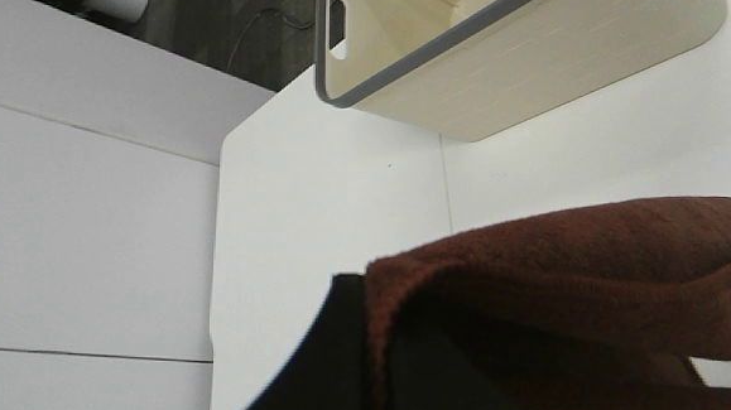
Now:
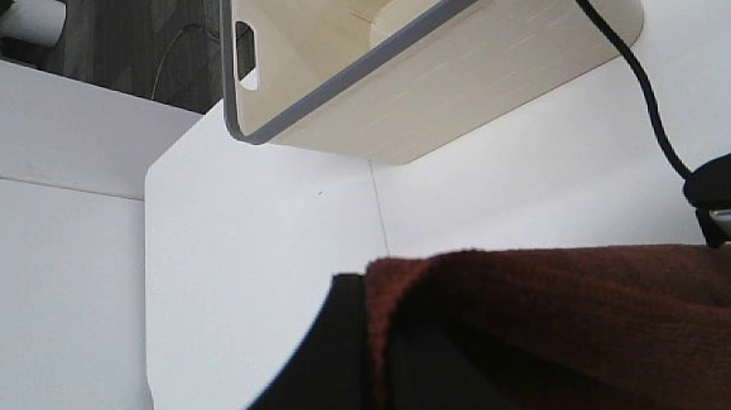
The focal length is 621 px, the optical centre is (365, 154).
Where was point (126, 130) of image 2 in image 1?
[207, 99]
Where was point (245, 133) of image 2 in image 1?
[331, 96]
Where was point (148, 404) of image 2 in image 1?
[208, 354]
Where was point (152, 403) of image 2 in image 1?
[212, 353]
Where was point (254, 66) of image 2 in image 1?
[343, 37]
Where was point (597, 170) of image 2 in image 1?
[669, 156]
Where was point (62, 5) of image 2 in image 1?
out of view
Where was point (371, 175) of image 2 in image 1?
[442, 151]
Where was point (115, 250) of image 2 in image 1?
[191, 208]
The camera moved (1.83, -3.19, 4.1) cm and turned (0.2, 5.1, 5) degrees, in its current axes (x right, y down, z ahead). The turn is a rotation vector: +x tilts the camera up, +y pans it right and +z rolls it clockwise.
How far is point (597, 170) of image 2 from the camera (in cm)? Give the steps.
In image 1: (669, 156)
Lens distortion: small
Without the rotation = (669, 156) rotated by (-0.2, -5.1, -5) degrees = (602, 135)
Disparity in y = 135 - 170 = -35 px
Pixels from centre = 135 - 154 = -19 px
Depth = (focal length × move down - pixels from centre × move ahead) / disparity = (621 × (-3.19) - (-19) × 4.1) / (-35) = (-1980.99 - (-77.9)) / (-35) = -1903.09 / (-35) = 54.4 cm
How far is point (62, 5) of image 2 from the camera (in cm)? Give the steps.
In image 1: out of view, so can't triangulate
Depth ≈ 422.1 cm
